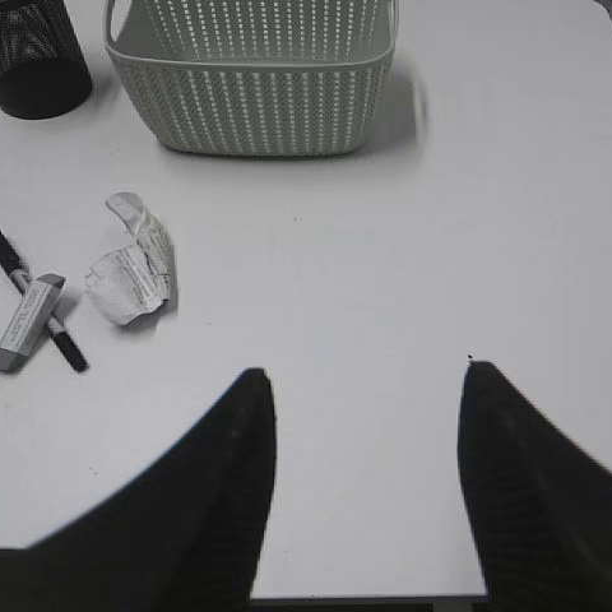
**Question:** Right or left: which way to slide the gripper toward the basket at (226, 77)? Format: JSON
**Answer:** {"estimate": "left"}

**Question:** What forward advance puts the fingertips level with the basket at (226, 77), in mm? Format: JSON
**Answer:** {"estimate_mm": 338}

